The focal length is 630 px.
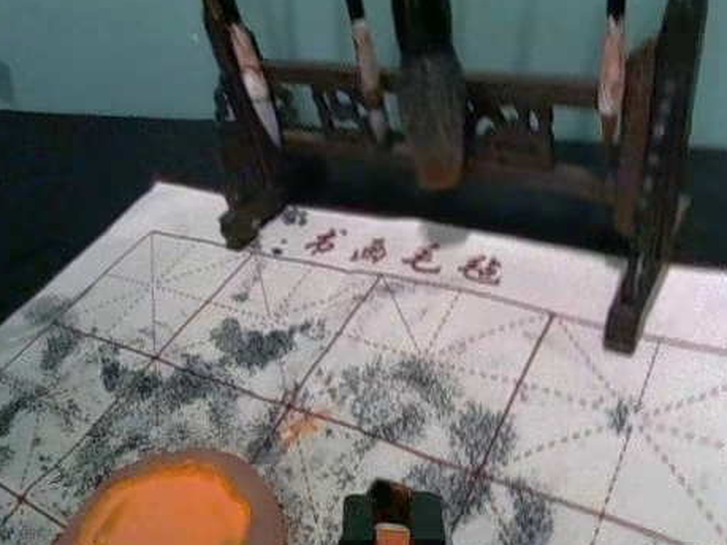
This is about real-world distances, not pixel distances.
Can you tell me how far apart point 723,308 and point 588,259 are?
0.229 ft

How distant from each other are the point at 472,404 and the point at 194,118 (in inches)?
16.98

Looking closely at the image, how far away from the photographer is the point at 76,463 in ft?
1.012

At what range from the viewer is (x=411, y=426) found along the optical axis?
0.280 meters

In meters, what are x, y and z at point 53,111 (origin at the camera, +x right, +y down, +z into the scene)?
(-0.347, -0.179, 0.705)

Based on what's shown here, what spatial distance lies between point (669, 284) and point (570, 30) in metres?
0.174

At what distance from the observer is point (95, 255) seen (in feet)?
1.487

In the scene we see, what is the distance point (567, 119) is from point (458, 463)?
249 millimetres

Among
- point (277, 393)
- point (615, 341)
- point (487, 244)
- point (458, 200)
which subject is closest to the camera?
point (615, 341)

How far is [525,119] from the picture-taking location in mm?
295

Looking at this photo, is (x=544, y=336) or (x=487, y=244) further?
(x=487, y=244)

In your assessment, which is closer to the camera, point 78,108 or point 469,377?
point 469,377

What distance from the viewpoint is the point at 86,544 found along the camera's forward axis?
0.837 feet

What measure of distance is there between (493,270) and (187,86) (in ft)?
1.216

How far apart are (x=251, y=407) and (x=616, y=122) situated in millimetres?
213

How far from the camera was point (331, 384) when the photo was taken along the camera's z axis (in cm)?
30.8

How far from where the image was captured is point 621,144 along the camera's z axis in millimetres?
270

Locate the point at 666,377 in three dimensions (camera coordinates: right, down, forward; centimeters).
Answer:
(13.3, 4.6, 27.0)

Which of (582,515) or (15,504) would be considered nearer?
(582,515)

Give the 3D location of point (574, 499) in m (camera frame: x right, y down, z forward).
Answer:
(0.082, 0.088, 0.237)

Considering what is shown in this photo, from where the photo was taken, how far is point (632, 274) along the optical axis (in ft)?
0.896

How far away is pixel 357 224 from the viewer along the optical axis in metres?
0.408

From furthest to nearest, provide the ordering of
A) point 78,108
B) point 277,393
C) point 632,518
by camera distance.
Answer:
point 78,108, point 277,393, point 632,518
